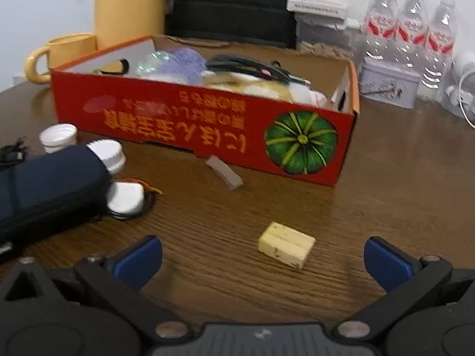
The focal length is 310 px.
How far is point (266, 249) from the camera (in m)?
0.190
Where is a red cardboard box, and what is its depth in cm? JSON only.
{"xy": [196, 123], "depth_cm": 26.7}
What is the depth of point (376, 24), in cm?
52.4
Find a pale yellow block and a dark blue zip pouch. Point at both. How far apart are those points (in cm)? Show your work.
Pale yellow block: at (286, 244), depth ≈ 18.7 cm
Dark blue zip pouch: at (25, 198), depth ≈ 15.4 cm
Difference in the image plane ≈ 16.7 cm
Depth difference = 18.7 − 15.4 = 3.3 cm
Straight-line distance = √(difference in the image plane² + depth difference²) = √(16.7² + 3.3²) = 17.0 cm
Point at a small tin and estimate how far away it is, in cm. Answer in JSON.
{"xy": [388, 81], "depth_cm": 49.2}
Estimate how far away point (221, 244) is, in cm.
19.8
